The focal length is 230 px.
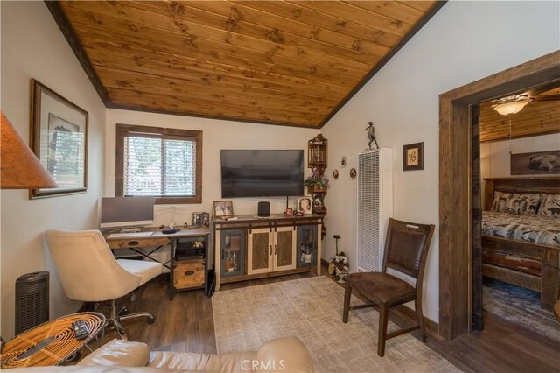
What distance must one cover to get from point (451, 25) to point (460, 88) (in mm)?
623

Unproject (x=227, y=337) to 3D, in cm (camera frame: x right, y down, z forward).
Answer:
(-47, 135, 202)

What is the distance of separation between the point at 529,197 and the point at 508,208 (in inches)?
14.0

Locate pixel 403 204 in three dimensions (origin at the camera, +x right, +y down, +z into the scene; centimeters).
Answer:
(134, 19, 243)

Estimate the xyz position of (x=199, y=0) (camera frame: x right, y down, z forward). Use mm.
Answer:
(-655, -1520, 1843)

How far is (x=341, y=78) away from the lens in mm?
2889

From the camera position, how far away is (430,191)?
2.16 m

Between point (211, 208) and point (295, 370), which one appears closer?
point (295, 370)

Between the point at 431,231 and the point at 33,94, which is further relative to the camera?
the point at 431,231

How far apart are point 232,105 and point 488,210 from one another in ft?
18.8

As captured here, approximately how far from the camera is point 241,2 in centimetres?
189

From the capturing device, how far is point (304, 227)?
3.41 meters

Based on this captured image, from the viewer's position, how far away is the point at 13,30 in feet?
4.65

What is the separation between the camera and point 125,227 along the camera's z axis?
2.95 m

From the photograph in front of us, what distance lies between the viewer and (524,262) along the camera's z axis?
2.65 m

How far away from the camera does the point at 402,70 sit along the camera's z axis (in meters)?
2.45

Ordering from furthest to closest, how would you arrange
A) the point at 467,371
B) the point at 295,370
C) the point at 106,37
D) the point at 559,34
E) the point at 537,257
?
the point at 537,257, the point at 106,37, the point at 467,371, the point at 559,34, the point at 295,370

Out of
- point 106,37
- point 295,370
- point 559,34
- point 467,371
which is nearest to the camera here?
point 295,370

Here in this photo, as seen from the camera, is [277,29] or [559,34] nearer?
[559,34]

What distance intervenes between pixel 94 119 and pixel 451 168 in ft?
12.3

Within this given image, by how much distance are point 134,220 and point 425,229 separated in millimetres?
3237

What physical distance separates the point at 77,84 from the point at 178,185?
1.59 m

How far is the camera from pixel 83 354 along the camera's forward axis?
1812mm
